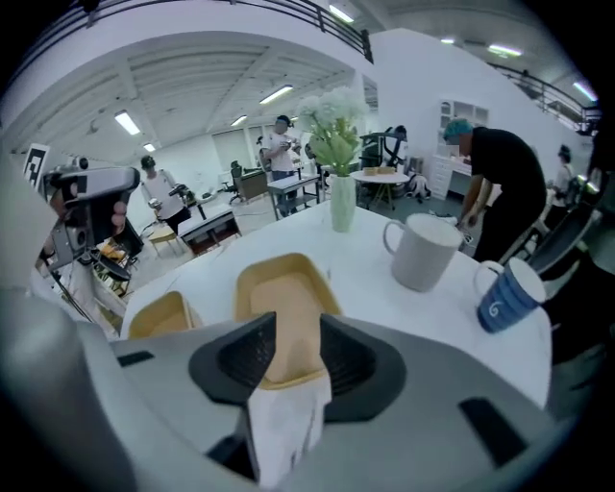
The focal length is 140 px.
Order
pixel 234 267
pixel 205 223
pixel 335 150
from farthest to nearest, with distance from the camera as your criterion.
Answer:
pixel 205 223
pixel 234 267
pixel 335 150

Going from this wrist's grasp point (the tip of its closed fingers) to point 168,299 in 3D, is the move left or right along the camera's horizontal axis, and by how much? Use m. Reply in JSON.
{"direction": "left", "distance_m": 0.202}

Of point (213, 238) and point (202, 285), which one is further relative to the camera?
point (213, 238)

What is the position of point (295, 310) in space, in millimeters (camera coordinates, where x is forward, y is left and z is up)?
(194, 6, -93)

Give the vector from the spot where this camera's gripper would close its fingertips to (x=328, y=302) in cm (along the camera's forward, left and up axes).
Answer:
(6.8, -4.3, -2.0)

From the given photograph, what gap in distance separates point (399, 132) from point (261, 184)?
11.037 feet

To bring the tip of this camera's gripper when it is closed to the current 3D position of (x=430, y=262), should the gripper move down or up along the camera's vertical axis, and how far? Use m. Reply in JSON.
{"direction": "up", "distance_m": 0.030}

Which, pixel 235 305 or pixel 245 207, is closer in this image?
pixel 235 305

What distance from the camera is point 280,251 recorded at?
31.1cm

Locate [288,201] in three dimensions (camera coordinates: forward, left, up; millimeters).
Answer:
(2207, 170, 683)

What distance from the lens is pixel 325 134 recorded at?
21.8 cm

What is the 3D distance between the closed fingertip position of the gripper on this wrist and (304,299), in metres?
0.107

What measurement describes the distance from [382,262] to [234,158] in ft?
19.019

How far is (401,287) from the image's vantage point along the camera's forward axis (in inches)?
7.69

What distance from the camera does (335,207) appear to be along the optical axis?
30.4cm

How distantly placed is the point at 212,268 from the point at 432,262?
39.4 centimetres

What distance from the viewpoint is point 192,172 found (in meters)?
3.906

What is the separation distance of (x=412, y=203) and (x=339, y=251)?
2603 mm

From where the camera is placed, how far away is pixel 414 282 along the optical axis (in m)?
0.178

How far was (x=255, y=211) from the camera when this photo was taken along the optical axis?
3162mm

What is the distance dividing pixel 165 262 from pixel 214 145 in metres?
4.174

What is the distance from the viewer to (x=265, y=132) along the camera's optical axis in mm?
4345

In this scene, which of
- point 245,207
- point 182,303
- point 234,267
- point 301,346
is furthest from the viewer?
point 245,207

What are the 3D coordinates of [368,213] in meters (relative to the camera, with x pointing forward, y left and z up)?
(0.390, -0.199, 0.090)

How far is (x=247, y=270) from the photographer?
0.213 meters

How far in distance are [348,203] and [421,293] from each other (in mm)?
211
